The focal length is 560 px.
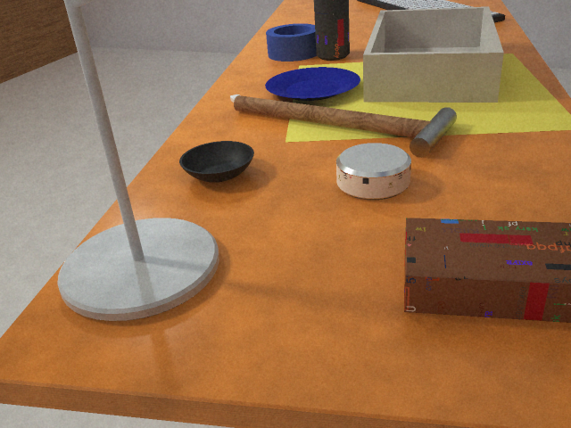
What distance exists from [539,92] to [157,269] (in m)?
0.660

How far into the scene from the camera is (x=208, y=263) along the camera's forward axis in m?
0.530

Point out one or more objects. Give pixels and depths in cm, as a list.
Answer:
- can (373, 171): 61.7 cm
- hammer (358, 120): 78.7 cm
- bowl (217, 160): 74.0 cm

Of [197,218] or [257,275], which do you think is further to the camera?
[197,218]

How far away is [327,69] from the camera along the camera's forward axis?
1.007m

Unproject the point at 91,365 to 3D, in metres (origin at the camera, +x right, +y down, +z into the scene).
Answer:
(-0.155, 0.121, 0.448)

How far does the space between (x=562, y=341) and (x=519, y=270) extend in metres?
0.061

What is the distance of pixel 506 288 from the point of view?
0.442 metres

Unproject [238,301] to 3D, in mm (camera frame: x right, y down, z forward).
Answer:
(-42, 78, 501)

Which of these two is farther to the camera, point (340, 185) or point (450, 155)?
point (450, 155)

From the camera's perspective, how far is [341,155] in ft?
2.159

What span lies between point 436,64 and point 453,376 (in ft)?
1.830

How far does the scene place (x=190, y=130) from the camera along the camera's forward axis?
85.3 cm

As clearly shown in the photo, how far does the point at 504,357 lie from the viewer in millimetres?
423

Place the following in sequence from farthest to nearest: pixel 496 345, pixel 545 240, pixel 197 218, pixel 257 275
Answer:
pixel 197 218 → pixel 257 275 → pixel 545 240 → pixel 496 345

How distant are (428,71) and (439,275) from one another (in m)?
0.487

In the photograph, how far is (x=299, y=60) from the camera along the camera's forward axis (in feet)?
3.672

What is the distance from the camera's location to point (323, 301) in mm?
492
